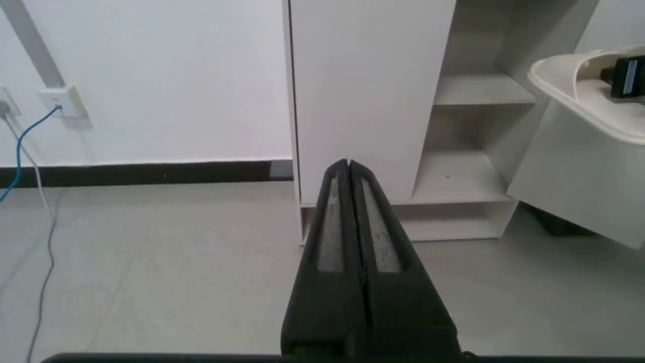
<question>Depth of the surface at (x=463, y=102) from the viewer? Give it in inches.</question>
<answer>Approximately 23.6in.</answer>
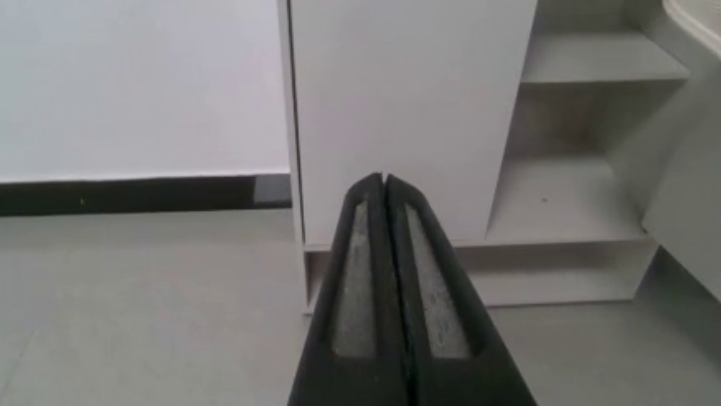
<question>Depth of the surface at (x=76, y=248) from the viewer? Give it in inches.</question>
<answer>Approximately 32.0in.</answer>
